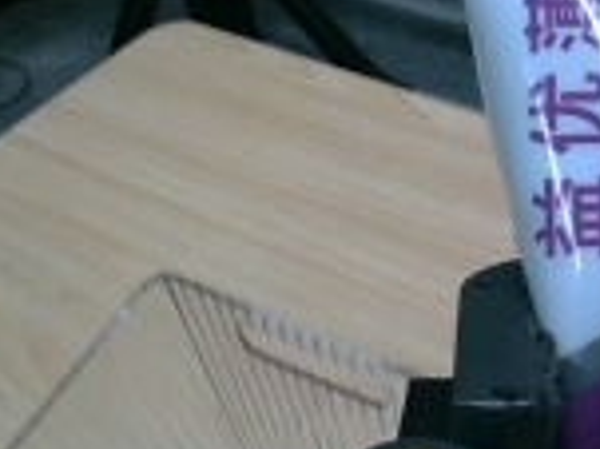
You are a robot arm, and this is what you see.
Input: For this image, determine the depth of the box at pixel (176, 439). (in inches)
Output: 11.8 inches
Input: What's the depth of pixel (443, 29) in this frame? (in inches)
Output: 65.3 inches
Input: What's the depth of pixel (9, 85) in this frame? (in inches)
Output: 69.3 inches
Input: Is pixel (156, 220) farther from the camera than pixel (319, 33)? (yes/no)
Output: no
Input: Any idea how far the box at pixel (176, 439) is from pixel (164, 399)? (in inches)
Output: 0.7 inches
Input: Guess how far pixel (399, 172) is from the lens. (in inches)
Output: 18.3 inches
Input: Compared with pixel (164, 399), is pixel (204, 216) farther from the camera? (yes/no)
Output: yes
